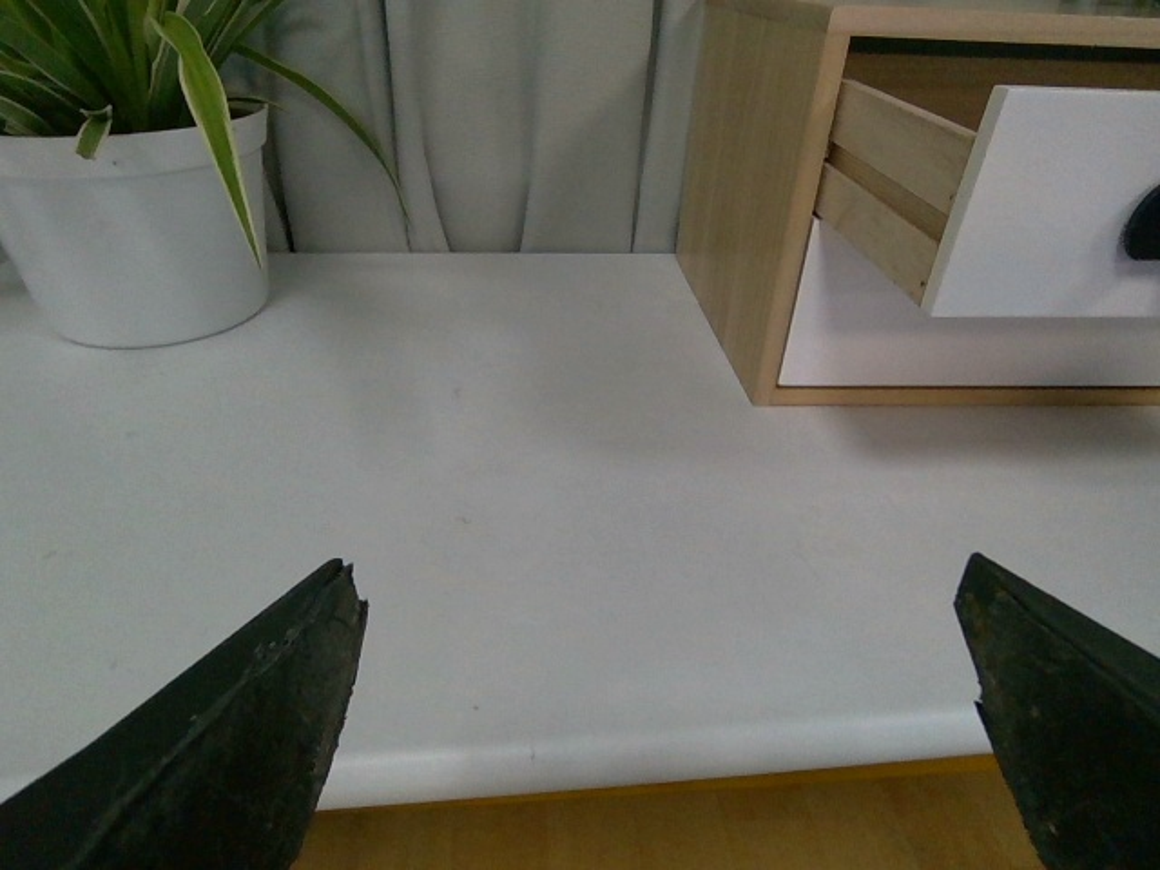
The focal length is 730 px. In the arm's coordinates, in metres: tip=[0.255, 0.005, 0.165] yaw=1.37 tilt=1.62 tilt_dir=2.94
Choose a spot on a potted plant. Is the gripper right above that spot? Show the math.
Potted plant: pixel (136, 225)
Spot straight below the gripper: below the picture
Gap right in the picture: about -0.267 m
Gap up in the picture: about 0.351 m
Picture right, in the arm's axes = (cos(yaw), sin(yaw)) = (cos(1.37), sin(1.37)) = (0.199, 0.980)
Picture up, in the arm's axes = (-sin(yaw), cos(yaw)) = (-0.980, 0.199)
Move = gap right * picture right + gap up * picture up = -0.267 * (0.199, 0.980) + 0.351 * (-0.980, 0.199) = (-0.397, -0.192) m
New position = tip + move = (0.255, 0.005) + (-0.397, -0.192) = (-0.142, -0.187) m
Distance to move = sqrt((-0.397)^2 + (-0.192)^2) = 0.441 m
Lined up (within 0.02 m)? 0.441 >= 0.02, so no
